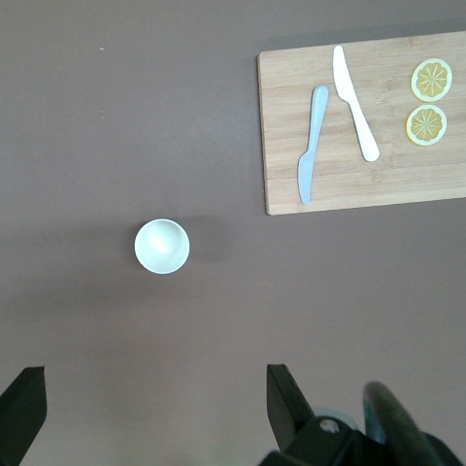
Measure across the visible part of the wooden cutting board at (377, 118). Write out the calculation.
True size ~ 24.1 cm
Endpoints: (370, 41), (385, 204)
Size in the image = sqrt((385 - 370)**2 + (204 - 41)**2) = 164 px
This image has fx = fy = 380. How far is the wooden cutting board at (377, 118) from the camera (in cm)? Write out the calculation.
Depth = focal length * true size / size in the image = 380 * 24.1 / 164 = 55.8 cm
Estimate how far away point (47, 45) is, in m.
0.553
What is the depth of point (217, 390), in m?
0.642
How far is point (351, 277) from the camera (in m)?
0.608
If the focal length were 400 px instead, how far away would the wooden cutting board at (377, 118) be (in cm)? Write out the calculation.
Depth = focal length * true size / size in the image = 400 * 24.1 / 164 = 58.8 cm
